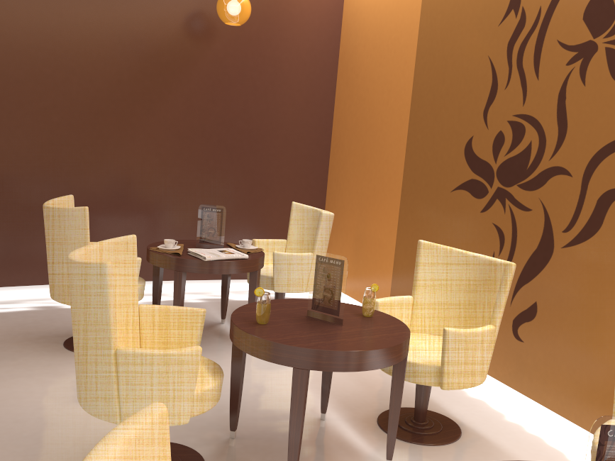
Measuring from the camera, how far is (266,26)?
619cm

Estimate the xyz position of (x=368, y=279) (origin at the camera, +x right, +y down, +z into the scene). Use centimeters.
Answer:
(57, 46, 581)

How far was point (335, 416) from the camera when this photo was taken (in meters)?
3.59

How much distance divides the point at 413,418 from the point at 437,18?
10.0ft

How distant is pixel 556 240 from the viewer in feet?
12.1

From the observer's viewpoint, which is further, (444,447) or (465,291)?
(465,291)

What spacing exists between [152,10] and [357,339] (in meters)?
4.12

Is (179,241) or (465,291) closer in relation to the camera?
(465,291)

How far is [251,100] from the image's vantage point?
20.5 ft

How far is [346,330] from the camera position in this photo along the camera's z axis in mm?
2949

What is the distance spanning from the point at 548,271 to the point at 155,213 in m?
3.70

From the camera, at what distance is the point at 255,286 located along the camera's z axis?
4641mm

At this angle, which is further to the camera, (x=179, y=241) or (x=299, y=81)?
(x=299, y=81)

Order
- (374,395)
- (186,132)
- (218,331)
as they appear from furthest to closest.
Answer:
(186,132), (218,331), (374,395)

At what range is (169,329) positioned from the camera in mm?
3114

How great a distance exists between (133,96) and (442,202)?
2958 mm

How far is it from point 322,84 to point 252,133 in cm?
91

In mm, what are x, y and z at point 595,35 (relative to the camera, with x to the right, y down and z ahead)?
(1603, -1084, 3468)

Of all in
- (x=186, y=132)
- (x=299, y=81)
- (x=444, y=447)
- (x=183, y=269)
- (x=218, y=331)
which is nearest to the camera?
(x=444, y=447)

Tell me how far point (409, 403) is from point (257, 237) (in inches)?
119

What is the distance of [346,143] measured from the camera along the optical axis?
632 centimetres

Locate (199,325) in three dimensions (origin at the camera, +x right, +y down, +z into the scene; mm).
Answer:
(-528, 468, 3093)

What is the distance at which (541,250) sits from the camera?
3.79 metres
